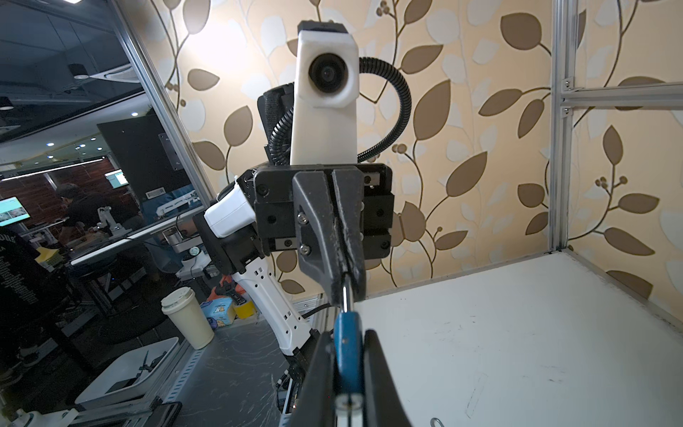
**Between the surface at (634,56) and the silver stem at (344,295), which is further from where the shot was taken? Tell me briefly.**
It would be the surface at (634,56).

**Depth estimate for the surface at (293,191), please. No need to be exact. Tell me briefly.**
16 cm.

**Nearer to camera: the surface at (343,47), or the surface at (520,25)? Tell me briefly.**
The surface at (343,47), it seems.

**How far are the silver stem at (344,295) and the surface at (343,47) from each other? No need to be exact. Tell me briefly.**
12 cm

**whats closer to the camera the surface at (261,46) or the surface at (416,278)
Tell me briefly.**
I'd say the surface at (261,46).

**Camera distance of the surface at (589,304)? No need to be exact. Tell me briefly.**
That's 57 cm.

